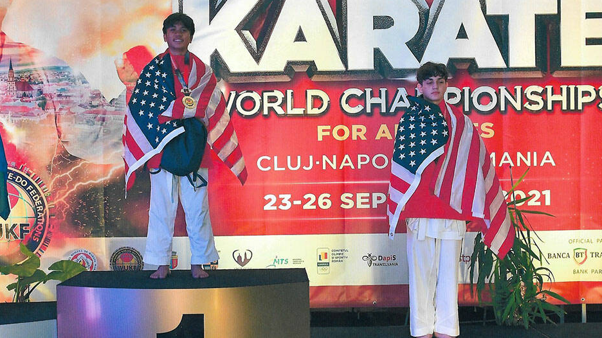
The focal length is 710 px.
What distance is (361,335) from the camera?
3923mm

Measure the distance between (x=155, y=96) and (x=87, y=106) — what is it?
1464mm

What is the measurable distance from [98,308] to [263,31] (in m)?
2.44

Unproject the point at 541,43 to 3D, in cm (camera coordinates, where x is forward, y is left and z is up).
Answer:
(516, -172, 90)

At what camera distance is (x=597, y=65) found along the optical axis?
5178 mm

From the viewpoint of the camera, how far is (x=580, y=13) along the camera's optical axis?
5168mm

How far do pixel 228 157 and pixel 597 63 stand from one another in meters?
2.88

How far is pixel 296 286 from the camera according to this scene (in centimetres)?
360

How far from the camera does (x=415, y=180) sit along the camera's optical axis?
3704mm

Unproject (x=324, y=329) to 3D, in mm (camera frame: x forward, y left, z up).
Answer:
(4102, -134, -924)

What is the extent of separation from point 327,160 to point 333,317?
1.13 m

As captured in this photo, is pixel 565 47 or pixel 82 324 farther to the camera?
pixel 565 47

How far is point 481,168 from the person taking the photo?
382 cm

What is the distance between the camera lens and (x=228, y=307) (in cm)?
345

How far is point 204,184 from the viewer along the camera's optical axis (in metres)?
3.89

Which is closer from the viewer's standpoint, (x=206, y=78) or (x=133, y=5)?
(x=206, y=78)

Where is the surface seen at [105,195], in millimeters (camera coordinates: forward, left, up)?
(5102, 1407, -192)

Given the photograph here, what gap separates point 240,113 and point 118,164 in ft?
3.12

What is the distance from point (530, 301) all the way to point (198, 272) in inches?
77.8

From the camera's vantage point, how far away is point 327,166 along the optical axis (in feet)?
16.9

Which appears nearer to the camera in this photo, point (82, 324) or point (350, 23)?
point (82, 324)
